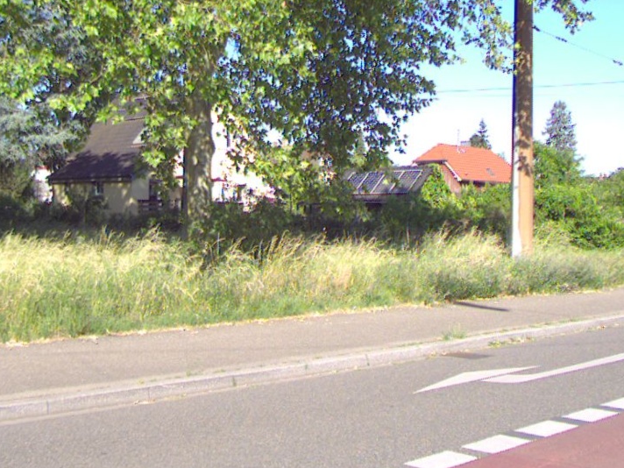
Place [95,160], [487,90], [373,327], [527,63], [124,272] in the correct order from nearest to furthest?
1. [124,272]
2. [373,327]
3. [527,63]
4. [487,90]
5. [95,160]

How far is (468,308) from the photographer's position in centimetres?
1399

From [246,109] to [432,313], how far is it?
413cm

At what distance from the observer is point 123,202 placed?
4183 centimetres

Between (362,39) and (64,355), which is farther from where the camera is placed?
(362,39)

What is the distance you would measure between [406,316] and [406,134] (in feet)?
18.6

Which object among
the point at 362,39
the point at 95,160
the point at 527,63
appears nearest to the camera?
the point at 362,39

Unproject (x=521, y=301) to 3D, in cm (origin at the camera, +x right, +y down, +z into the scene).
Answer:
(348, 109, 1535)

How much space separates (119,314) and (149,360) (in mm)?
2021

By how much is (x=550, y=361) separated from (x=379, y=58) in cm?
895

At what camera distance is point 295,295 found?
12682mm

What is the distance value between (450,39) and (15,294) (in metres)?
9.07

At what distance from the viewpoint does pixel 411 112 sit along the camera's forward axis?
57.6 feet

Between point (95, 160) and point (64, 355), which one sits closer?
point (64, 355)

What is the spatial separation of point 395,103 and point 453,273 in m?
3.63

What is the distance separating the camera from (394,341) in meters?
10.5

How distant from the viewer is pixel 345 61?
18.3m

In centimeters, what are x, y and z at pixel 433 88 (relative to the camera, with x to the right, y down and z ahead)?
(238, -283, 1791)

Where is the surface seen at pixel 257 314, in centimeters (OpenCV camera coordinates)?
(-75, 105, 1179)

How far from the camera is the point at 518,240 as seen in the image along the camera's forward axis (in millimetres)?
20160

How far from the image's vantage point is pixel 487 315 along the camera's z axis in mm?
13196

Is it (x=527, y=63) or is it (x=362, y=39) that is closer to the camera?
(x=362, y=39)

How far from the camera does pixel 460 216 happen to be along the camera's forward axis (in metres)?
34.8
